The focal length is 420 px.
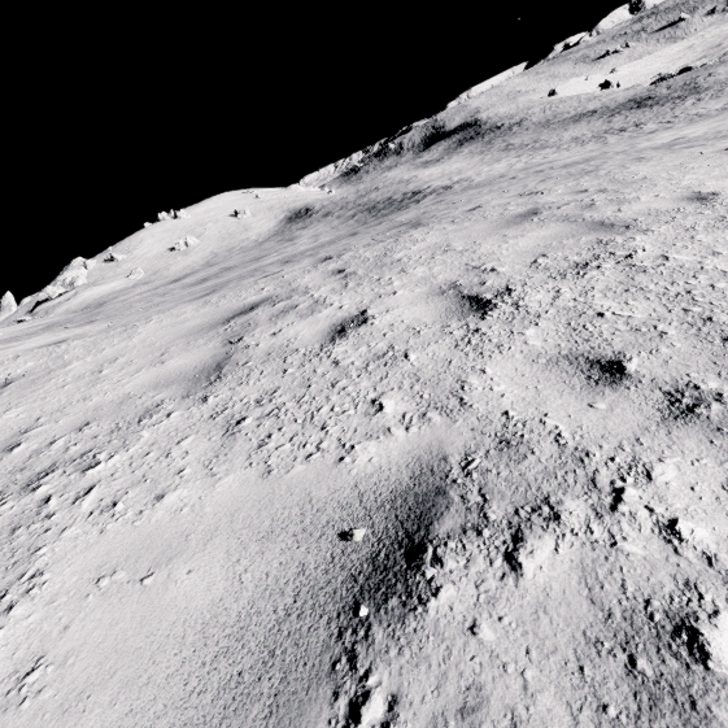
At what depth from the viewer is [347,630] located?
119 cm

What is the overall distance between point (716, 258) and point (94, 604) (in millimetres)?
4063

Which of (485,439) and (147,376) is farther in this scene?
(147,376)

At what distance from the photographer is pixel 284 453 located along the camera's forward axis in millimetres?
2070

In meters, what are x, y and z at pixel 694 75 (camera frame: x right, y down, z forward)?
(49.32, -42.96, 63.63)

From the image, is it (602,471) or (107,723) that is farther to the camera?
(602,471)

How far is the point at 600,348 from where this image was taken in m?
2.23

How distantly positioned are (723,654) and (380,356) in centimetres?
214

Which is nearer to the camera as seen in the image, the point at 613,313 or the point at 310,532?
the point at 310,532

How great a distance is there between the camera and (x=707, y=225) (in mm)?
3653

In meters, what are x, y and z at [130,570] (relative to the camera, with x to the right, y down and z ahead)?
(-0.92, 0.81, 1.60)

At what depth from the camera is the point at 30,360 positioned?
17.4 ft

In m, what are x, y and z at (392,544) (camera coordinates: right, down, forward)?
(0.10, 0.62, 1.42)

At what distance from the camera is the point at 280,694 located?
1071 millimetres

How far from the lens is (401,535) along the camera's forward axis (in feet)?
4.73

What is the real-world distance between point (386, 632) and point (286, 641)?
30 cm

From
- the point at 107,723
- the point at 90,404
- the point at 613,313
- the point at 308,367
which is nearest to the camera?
the point at 107,723

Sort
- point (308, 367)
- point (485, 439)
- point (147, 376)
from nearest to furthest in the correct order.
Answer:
point (485, 439)
point (308, 367)
point (147, 376)

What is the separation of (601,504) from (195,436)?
2.09 metres

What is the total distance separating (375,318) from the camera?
3564mm

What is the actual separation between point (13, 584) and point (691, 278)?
4021 millimetres

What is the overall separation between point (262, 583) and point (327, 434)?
84 centimetres

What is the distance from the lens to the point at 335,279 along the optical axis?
5287 mm
